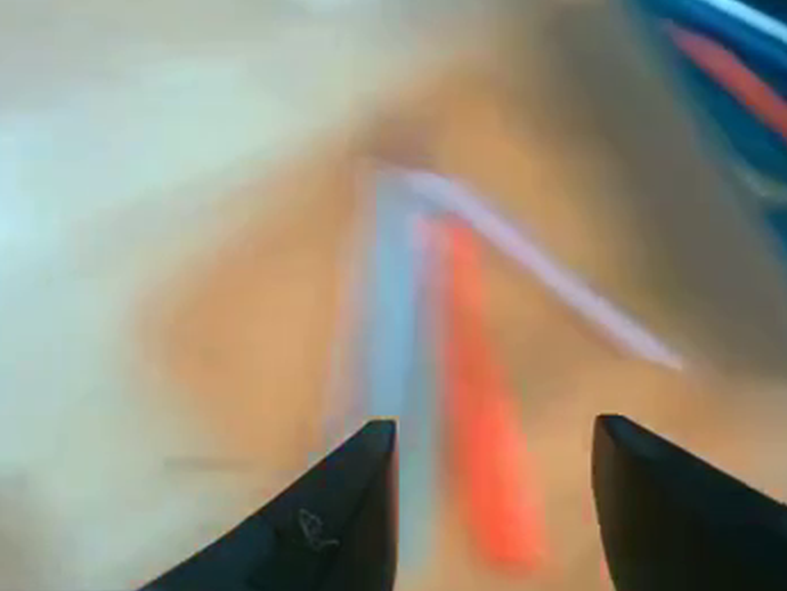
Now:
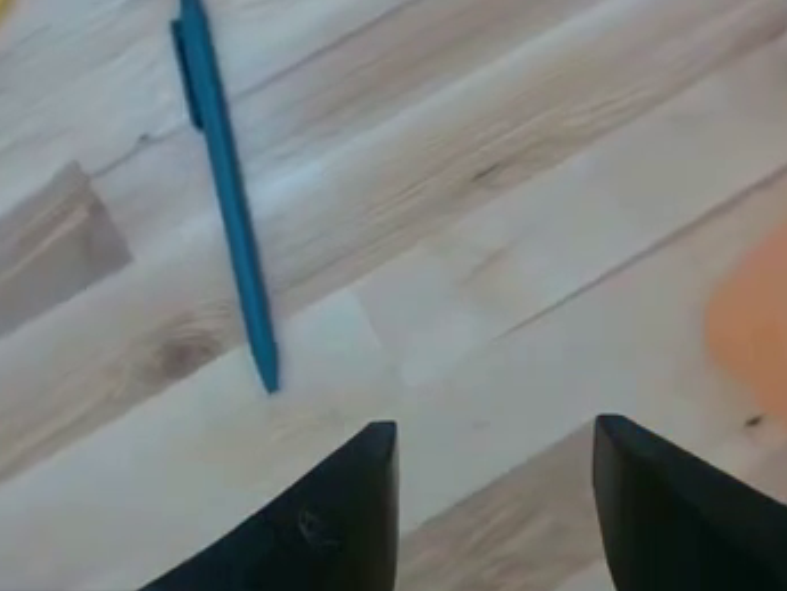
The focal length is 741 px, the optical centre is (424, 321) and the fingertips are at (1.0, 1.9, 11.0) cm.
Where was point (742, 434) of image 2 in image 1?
[164, 477]
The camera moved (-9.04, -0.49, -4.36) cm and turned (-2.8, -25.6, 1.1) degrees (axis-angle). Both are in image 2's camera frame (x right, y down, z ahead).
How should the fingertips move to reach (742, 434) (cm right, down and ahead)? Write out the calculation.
Same point in image 1: (164, 477)
Lens distortion: small
Corrected for the turn = (164, 477) rotated by (2.8, 25.6, -1.1) degrees = (509, 434)
Parallax in x = 509 - 742 = -233 px
Pixels from centre = 509 - 424 = 85 px
Depth = (focal length · move right - pixels from centre · move ahead) / parallax = (741 · (-9.04) - 85 · (-4.36)) / (-233) = (-6698.64 - (-370.6)) / (-233) = -6328.04 / (-233) = 27.2 cm
Right of the camera = (x - centre x) · depth / focal length = (742 - 424) · 27.2 / 741 = 11.7 cm
Down from the camera = (y - centre y) · depth / focal length = (434 - 321) · 27.2 / 741 = 4.1 cm
Offset = (right, down, depth) - fingertips = (11.7, 4.1, 27.2) - (1.0, 1.9, 11.0) = (10.7, 2.2, 16.2) cm
Between the fingers? no
